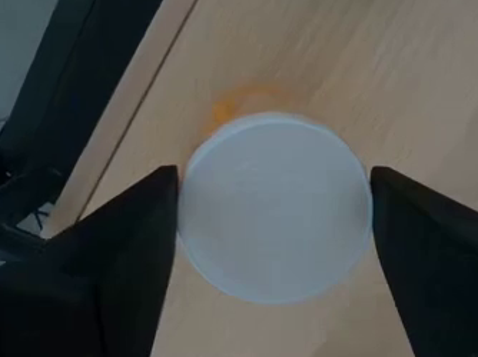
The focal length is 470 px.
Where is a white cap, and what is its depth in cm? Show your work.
Location: (274, 207)
Edge pixels: (275, 113), (275, 303)
Size in the image = 303 - 113 = 190 px
Real size ≈ 4.4 cm
Depth = focal length × real size / size in the image = 470 × 4.4 / 190 = 10.9 cm
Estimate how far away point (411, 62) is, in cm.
17.6
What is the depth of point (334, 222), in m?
0.103
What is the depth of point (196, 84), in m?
0.183
